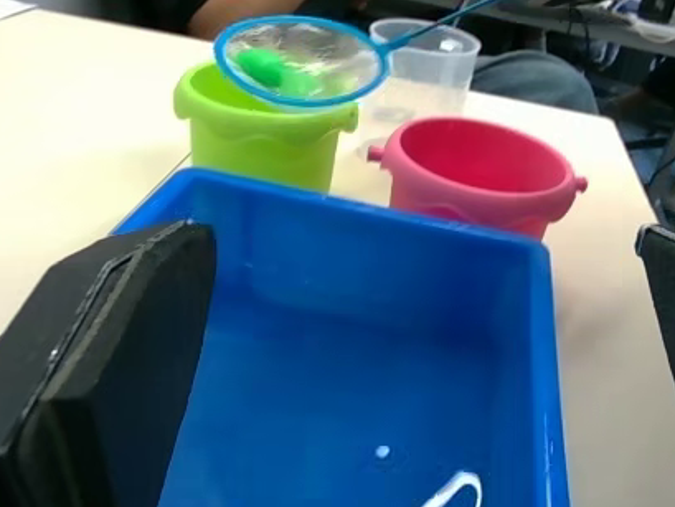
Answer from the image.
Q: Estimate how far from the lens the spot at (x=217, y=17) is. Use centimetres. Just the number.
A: 83.4
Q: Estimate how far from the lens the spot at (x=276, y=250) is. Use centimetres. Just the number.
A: 33.7
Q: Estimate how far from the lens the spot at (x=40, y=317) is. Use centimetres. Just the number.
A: 6.8
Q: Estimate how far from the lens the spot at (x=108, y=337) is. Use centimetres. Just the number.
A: 6.3
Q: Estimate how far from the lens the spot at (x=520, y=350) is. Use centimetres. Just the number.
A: 26.8
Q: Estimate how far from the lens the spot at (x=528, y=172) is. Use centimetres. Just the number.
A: 38.9
